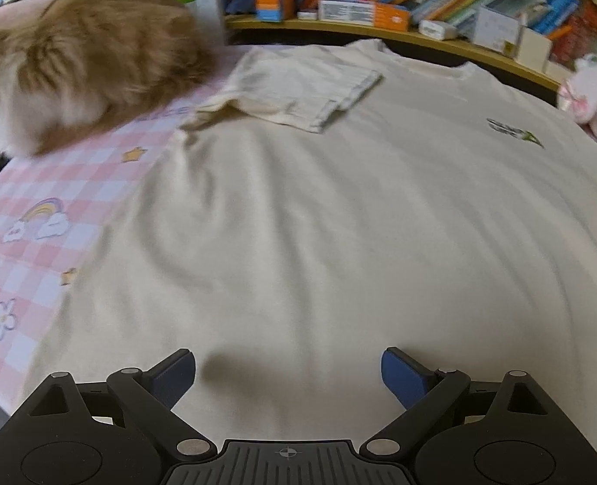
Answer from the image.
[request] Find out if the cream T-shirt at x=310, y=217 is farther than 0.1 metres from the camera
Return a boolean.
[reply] True
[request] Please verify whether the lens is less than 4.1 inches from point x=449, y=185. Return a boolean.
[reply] False
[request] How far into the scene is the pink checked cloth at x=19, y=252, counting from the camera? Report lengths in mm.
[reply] Roughly 213 millimetres
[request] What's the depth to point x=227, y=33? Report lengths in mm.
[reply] Roughly 487 millimetres
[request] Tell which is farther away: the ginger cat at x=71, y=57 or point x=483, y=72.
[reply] Point x=483, y=72
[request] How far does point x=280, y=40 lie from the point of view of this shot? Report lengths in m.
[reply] Roughly 0.512 metres
